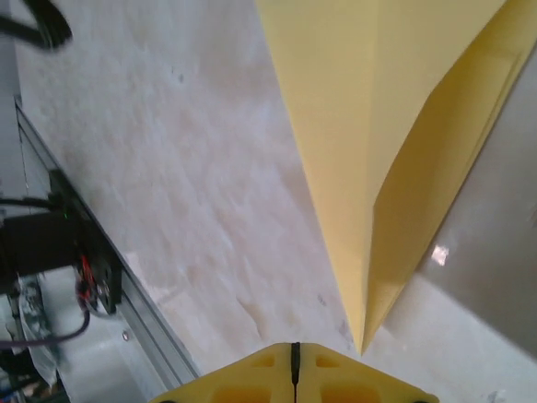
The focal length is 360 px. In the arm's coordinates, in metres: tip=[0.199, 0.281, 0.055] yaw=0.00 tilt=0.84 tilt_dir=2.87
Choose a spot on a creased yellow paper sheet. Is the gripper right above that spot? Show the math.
Creased yellow paper sheet: at (396, 85)
Where the gripper would land: (384, 312)
Offset right in the picture ~ -0.003 m
Offset up in the picture ~ 0.071 m
Picture right, in the arm's axes = (cos(yaw), sin(yaw)) = (cos(0.00), sin(0.00)) = (1.000, 0.000)
Picture up, in the arm's axes = (-sin(yaw), cos(yaw)) = (0.000, 1.000)
Move = offset right * picture right + offset up * picture up = -0.003 * (1.000, 0.000) + 0.071 * (0.000, 1.000) = (-0.003, 0.071) m
Target = tip + move = (0.199, 0.281) + (-0.003, 0.071) = (0.196, 0.352) m
Length of the move = sqrt((-0.003)**2 + 0.071**2) = 0.071 m
Lined up (within 0.02 m)? 0.071 >= 0.02, so no
